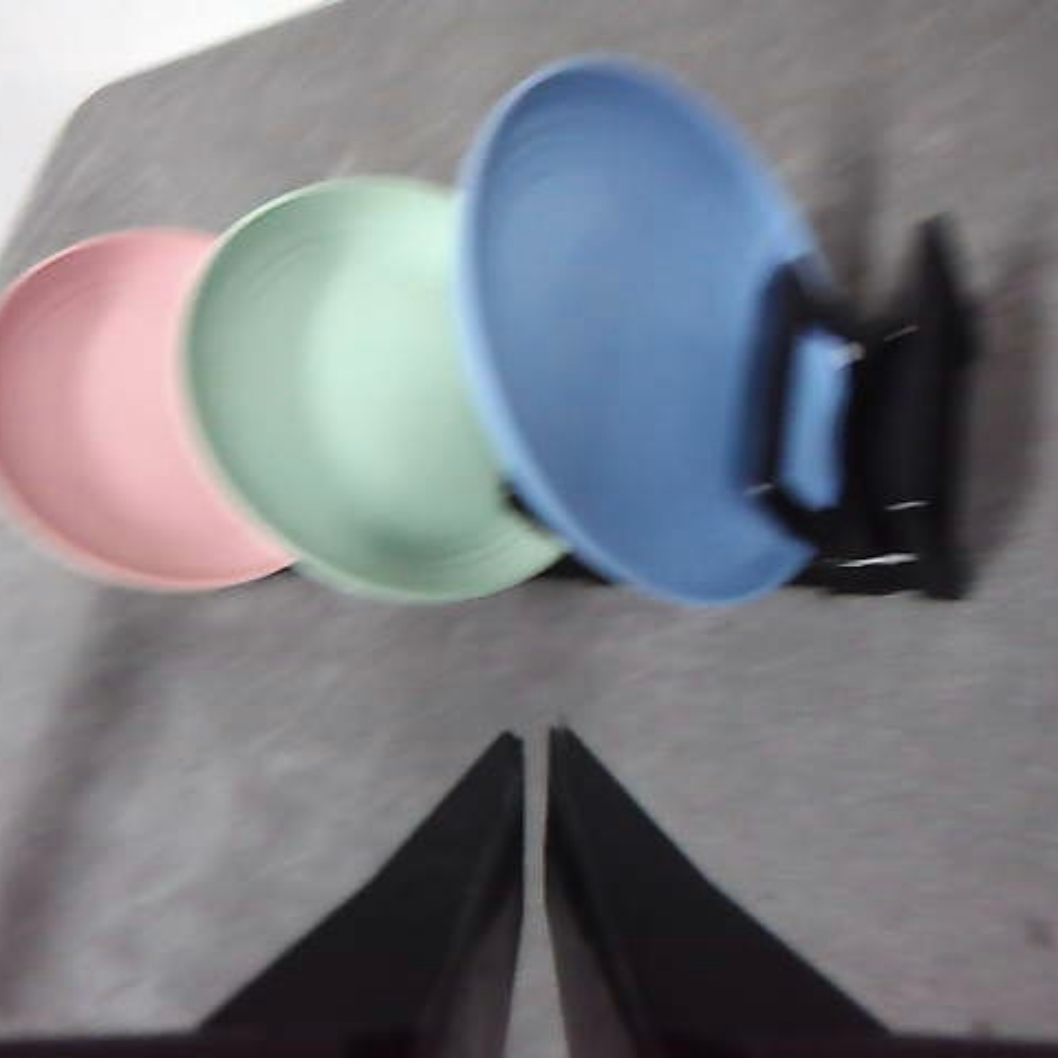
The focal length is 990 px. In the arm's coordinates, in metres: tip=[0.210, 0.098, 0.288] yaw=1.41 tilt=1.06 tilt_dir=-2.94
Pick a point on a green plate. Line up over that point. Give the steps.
Green plate: at (329, 402)
Spot straight below the gripper: (982, 1024)
Error right in the picture ≈ -0.199 m
Error up in the picture ≈ 0.250 m
Picture right, in the arm's axes = (cos(yaw), sin(yaw)) = (cos(1.41), sin(1.41)) = (0.160, 0.987)
Picture up, in the arm's axes = (-sin(yaw), cos(yaw)) = (-0.987, 0.160)
Move = error right × picture right + error up × picture up = -0.199 × (0.160, 0.987) + 0.250 × (-0.987, 0.160) = (-0.279, -0.156) m
Goal = tip + move = (0.210, 0.098) + (-0.279, -0.156) = (-0.069, -0.058) m
Length of the move = √((-0.279)² + (-0.156)²) = 0.320 m
Lined up before the move (within 0.02 m)? 0.320 ≥ 0.02, so no
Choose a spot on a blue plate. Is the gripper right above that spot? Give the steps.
Blue plate: at (629, 232)
Spot straight below the gripper: (982, 1024)
Error right in the picture ≈ -0.040 m
Error up in the picture ≈ 0.255 m
Picture right, in the arm's axes = (cos(yaw), sin(yaw)) = (cos(1.41), sin(1.41)) = (0.160, 0.987)
Picture up, in the arm's axes = (-sin(yaw), cos(yaw)) = (-0.987, 0.160)
Move = error right × picture right + error up × picture up = -0.040 × (0.160, 0.987) + 0.255 × (-0.987, 0.160) = (-0.258, 0.001) m
Goal = tip + move = (0.210, 0.098) + (-0.258, 0.001) = (-0.048, 0.099) m
Length of the move = √((-0.258)² + 0.001²) = 0.258 m
Lined up (within 0.02 m)? 0.258 ≥ 0.02, so no
